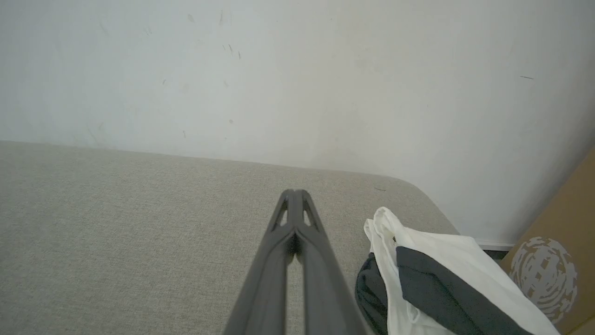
<question>Distance of the spot at (x=136, y=110) from the lens, in centimetres? Format: JSON</question>
<answer>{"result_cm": 55.7}</answer>
<question>What depth would a depth sensor at the camera report for the spot at (x=115, y=180), in centimetres? Format: JSON</question>
<answer>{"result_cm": 34.2}</answer>
<question>Say the depth of the spot at (x=168, y=150). [centimetres] Format: JSON</question>
<answer>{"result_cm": 61.0}</answer>
<question>What's the spatial distance between the spot at (x=115, y=180) and the spot at (x=168, y=150), in centimetres? Format: JSON</question>
<answer>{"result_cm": 28.3}</answer>
<question>nearer the camera? the spot at (x=495, y=177) or the spot at (x=161, y=42)
Format: JSON</question>
<answer>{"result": "spot at (x=161, y=42)"}</answer>
<question>distance camera the spot at (x=102, y=192)
[centimetres] Format: JSON</question>
<answer>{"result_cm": 31.3}</answer>
